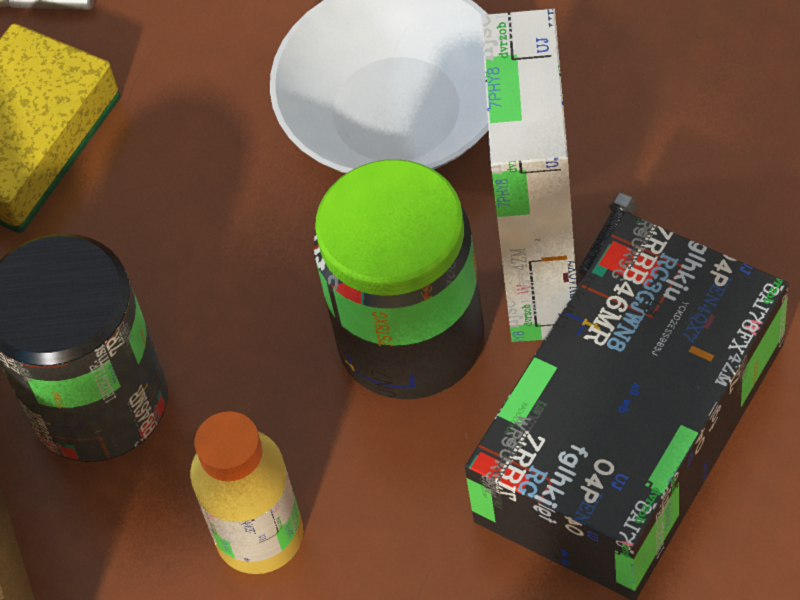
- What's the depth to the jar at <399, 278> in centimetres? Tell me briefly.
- About 111.0 cm.
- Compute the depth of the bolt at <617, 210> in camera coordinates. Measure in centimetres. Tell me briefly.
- Depth: 124.4 cm.
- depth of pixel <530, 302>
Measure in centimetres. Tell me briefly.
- About 118.6 cm.
